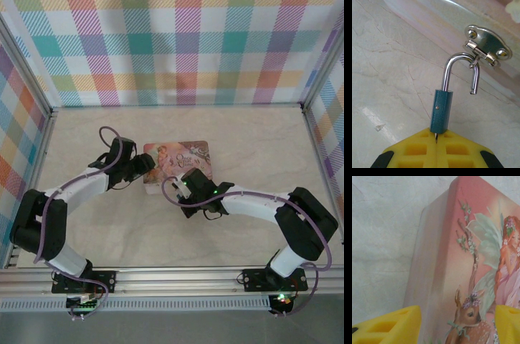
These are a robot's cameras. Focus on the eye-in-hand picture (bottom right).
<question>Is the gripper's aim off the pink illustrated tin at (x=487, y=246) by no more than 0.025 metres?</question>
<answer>No.</answer>
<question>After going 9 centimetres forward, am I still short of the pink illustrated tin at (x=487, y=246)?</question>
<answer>No.</answer>
